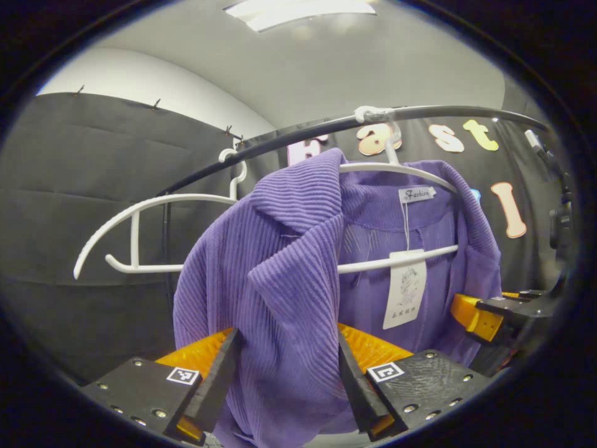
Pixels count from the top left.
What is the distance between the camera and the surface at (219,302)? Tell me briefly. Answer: From the lens, the surface at (219,302) is about 111 millimeters away.
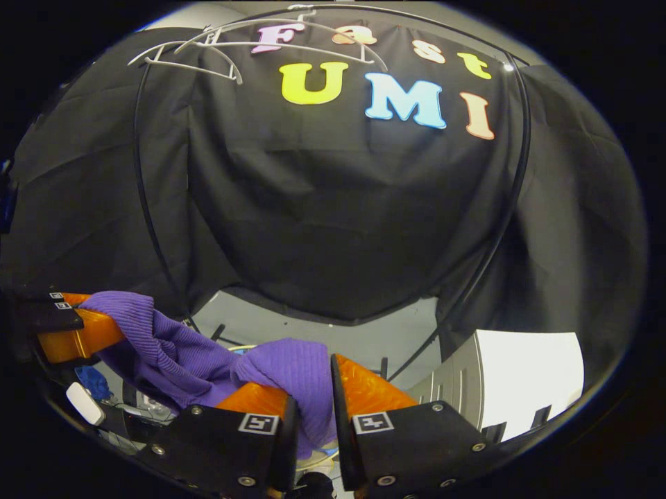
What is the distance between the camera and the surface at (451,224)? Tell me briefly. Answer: From the lens, the surface at (451,224) is about 943 millimeters away.
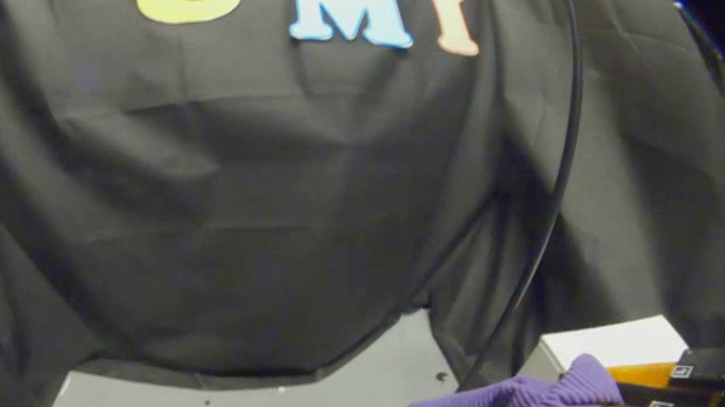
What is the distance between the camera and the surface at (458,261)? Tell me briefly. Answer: From the lens, the surface at (458,261) is about 1230 millimeters away.
